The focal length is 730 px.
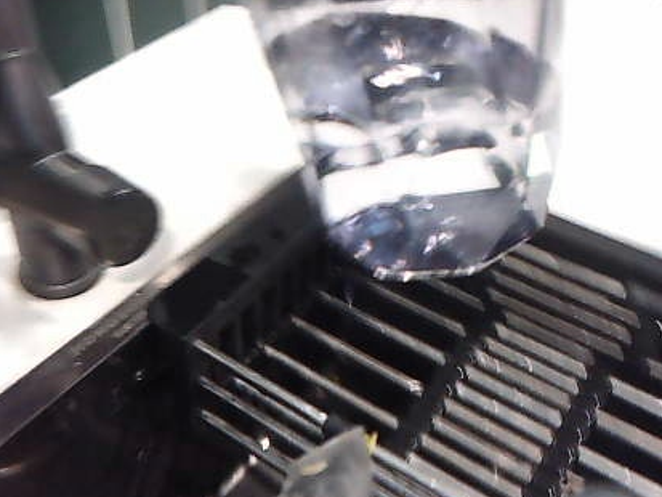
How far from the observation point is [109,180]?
0.345m

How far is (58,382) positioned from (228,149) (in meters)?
0.229

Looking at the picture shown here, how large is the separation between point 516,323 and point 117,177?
0.293 meters

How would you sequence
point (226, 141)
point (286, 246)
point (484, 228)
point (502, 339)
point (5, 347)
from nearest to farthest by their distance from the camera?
point (484, 228), point (5, 347), point (286, 246), point (502, 339), point (226, 141)

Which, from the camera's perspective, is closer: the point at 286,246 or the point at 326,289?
the point at 286,246

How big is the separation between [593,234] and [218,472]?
314 mm

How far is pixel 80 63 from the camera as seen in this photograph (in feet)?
1.571

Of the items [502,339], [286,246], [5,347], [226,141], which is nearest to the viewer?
[5,347]

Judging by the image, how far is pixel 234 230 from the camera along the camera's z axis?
46.0 centimetres

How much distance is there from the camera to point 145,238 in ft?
1.176

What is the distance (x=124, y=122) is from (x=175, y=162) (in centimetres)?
4.5

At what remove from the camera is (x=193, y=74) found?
56.5cm

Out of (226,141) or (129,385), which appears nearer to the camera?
(129,385)

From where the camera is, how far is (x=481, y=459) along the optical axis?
431 millimetres

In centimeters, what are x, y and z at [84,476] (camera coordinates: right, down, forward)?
(-13.4, 12.5, 40.0)

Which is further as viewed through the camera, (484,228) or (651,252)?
(651,252)

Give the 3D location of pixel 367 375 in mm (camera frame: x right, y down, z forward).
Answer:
(25, 85, 482)

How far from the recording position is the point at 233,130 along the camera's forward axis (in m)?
0.556

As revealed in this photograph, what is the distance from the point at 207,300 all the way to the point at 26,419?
110 millimetres

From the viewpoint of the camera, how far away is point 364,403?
0.454 m

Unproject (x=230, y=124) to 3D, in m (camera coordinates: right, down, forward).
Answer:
(-0.078, -0.096, 0.564)

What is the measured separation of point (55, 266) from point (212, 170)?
14.8 cm

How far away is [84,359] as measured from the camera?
1.240 ft
